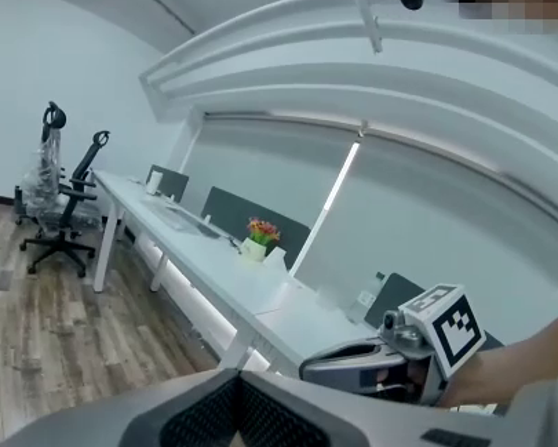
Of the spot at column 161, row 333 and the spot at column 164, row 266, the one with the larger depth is the spot at column 164, row 266.
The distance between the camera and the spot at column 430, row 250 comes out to 1013 millimetres.
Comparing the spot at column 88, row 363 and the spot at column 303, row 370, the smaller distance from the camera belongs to the spot at column 303, row 370.
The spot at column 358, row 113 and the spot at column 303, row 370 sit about 1502 millimetres from each other.
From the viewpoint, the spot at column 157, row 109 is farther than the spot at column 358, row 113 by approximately 1178 millimetres.
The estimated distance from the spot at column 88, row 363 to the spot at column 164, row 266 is 970 millimetres.
